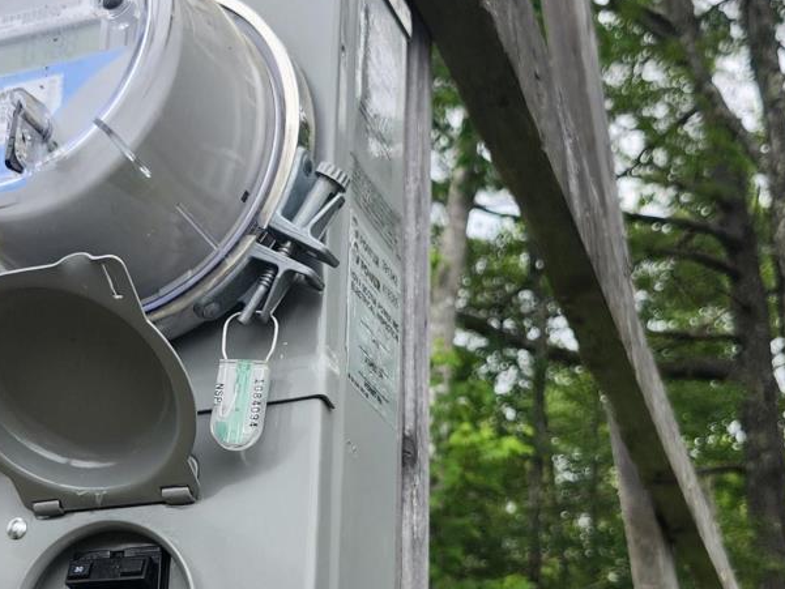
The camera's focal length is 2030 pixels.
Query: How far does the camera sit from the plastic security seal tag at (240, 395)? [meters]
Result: 0.900m or so.
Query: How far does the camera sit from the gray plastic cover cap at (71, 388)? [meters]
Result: 0.902m or so.
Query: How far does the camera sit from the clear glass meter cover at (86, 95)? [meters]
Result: 0.876m or so.
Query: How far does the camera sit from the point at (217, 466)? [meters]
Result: 0.911m or so.
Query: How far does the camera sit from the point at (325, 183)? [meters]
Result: 0.927m or so.
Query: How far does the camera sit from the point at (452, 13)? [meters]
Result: 1.094m or so.
